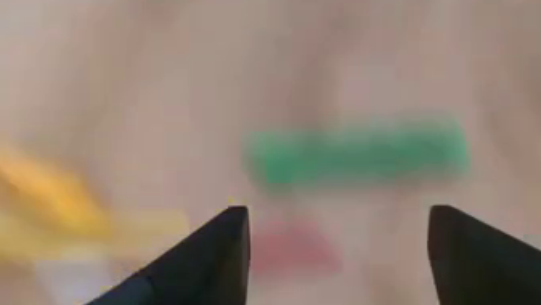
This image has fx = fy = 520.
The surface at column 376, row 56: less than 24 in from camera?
Yes
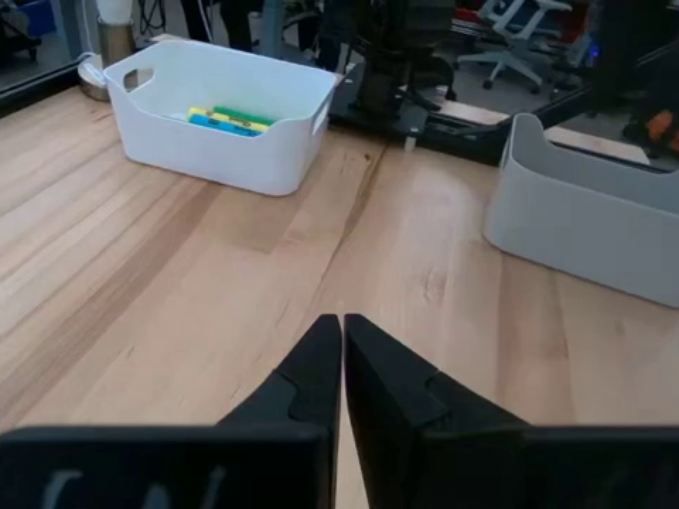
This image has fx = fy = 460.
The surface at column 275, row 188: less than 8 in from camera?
No
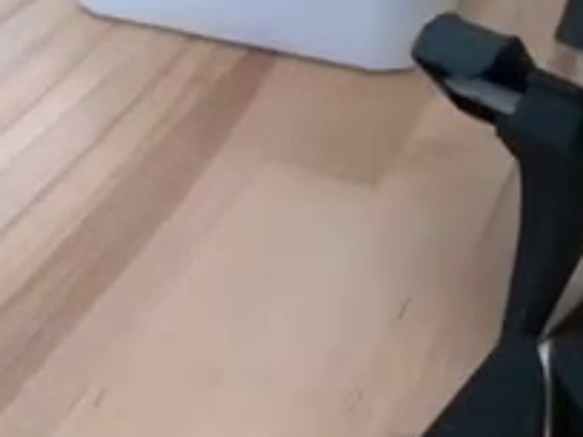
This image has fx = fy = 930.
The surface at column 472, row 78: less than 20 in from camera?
Yes
